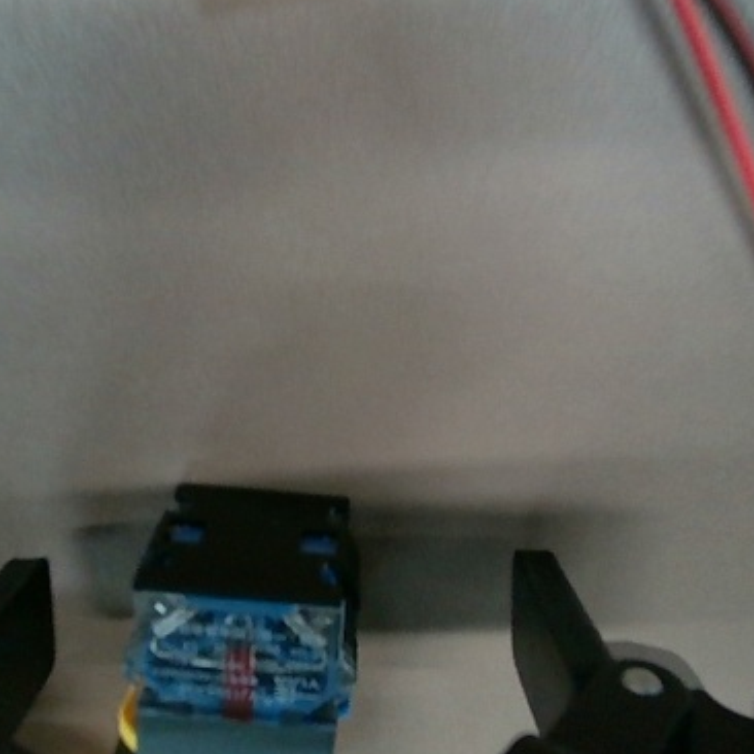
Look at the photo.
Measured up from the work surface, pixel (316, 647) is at 2.4 centimeters.
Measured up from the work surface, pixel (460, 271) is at 0.0 centimeters.
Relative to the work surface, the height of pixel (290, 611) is 2.4 centimeters.
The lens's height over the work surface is 12.3 centimeters.
